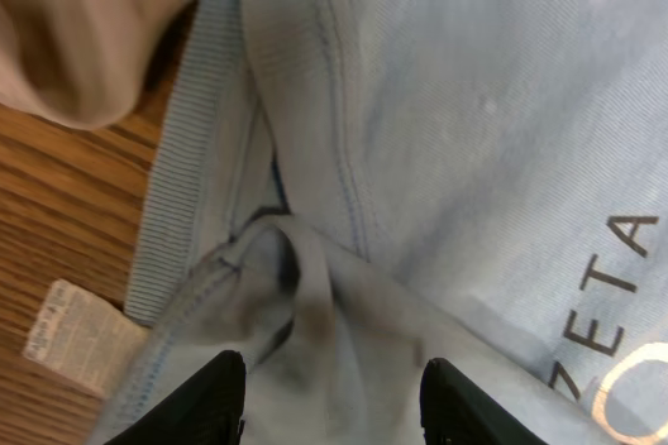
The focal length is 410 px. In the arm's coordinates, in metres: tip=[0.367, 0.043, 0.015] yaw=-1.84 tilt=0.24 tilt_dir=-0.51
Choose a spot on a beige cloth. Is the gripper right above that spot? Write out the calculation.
Beige cloth: pixel (44, 54)
Going straight down, the gripper lands at: (329, 337)
Offset right in the image ≈ -0.059 m
Offset up in the image ≈ 0.069 m
Image right, in the arm's axes = (cos(yaw), sin(yaw)) = (cos(-1.84), sin(-1.84)) = (-0.266, -0.964)
Image up, in the arm's axes = (-sin(yaw), cos(yaw)) = (0.964, -0.266)
Move = offset right * image right + offset up * image up = -0.059 * (-0.266, -0.964) + 0.069 * (0.964, -0.266) = (0.082, 0.039) m
New position = tip + move = (0.367, 0.043) + (0.082, 0.039) = (0.449, 0.082) m
Distance to move = sqrt(0.082^2 + 0.039^2) = 0.091 m
Lined up (within 0.02 m)? 0.091 >= 0.02, so no
